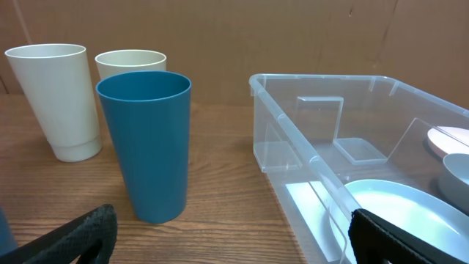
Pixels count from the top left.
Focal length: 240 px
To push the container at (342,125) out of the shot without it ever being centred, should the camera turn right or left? left
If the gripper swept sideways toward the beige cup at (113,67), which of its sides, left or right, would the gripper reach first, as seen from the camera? right
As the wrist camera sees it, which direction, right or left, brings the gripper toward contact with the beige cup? left
